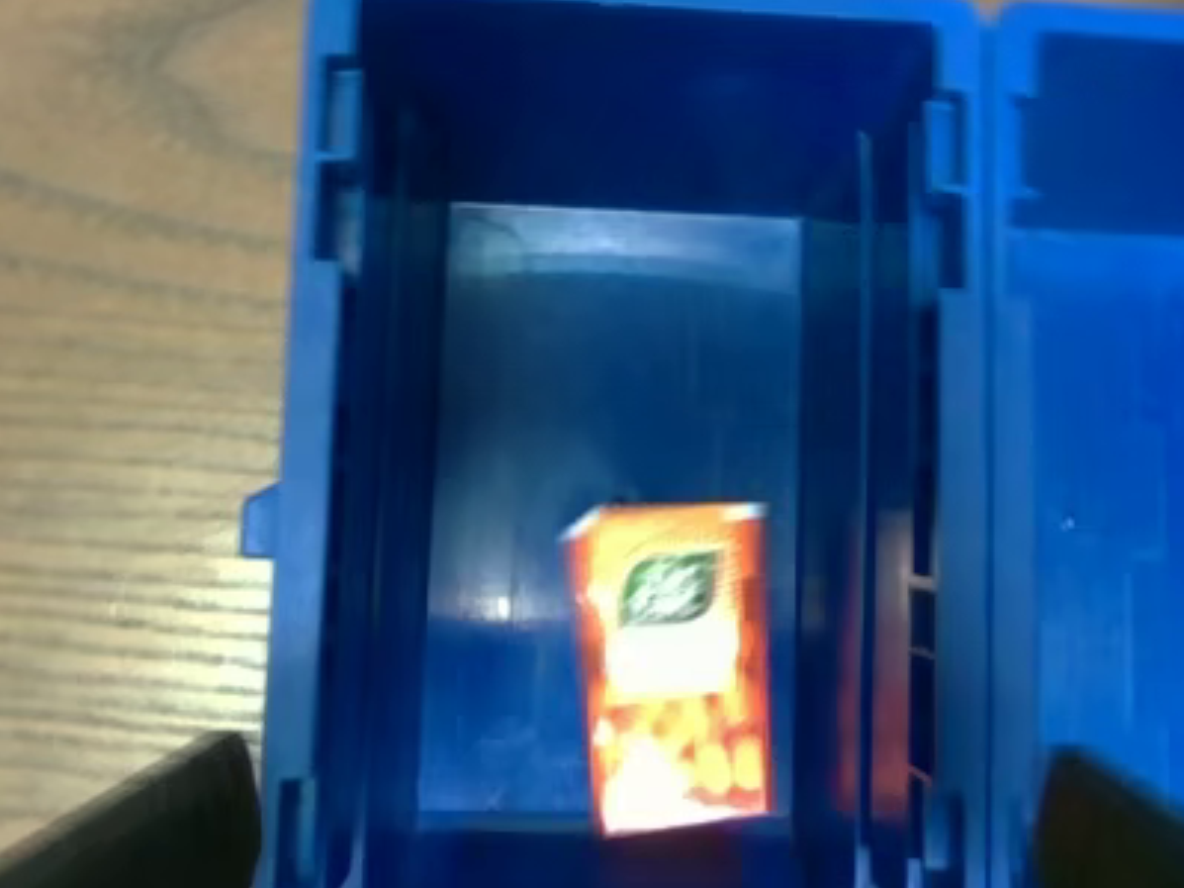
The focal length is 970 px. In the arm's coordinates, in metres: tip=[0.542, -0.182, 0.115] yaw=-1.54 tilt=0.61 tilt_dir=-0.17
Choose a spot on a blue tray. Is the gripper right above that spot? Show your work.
Blue tray: pixel (959, 354)
Spot straight below the gripper: (594, 699)
Gap right in the image ≈ 0.048 m
Gap up in the image ≈ 0.054 m
Image right, in the arm's axes = (cos(yaw), sin(yaw)) = (cos(-1.54), sin(-1.54)) = (0.031, -1.000)
Image up, in the arm's axes = (-sin(yaw), cos(yaw)) = (1.000, 0.031)
Move = gap right × image right + gap up × image up = 0.048 × (0.031, -1.000) + 0.054 × (1.000, 0.031) = (0.055, -0.046) m
Target = tip + move = (0.542, -0.182) + (0.055, -0.046) = (0.597, -0.228) m
Distance to move = √(0.055² + (-0.046)²) = 0.072 m
Lined up (within 0.02 m)? 0.072 ≥ 0.02, so no
